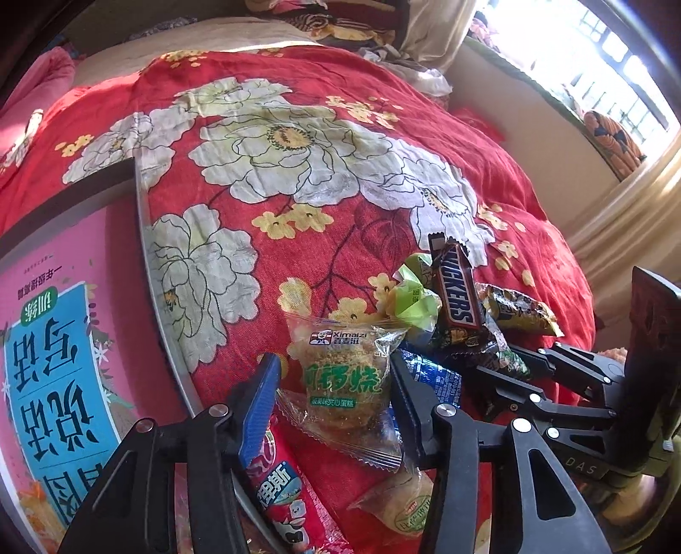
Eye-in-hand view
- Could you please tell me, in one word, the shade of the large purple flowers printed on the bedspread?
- White
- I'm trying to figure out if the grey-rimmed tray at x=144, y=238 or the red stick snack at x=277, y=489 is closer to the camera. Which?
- the red stick snack
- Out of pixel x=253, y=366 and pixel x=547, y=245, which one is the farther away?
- pixel x=547, y=245
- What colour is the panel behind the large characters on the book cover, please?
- Light blue
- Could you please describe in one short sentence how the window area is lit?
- The window at the upper right is very bright and looks overexposed.
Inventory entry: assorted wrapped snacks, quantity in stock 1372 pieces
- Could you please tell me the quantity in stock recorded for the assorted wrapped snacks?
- 1372 pieces
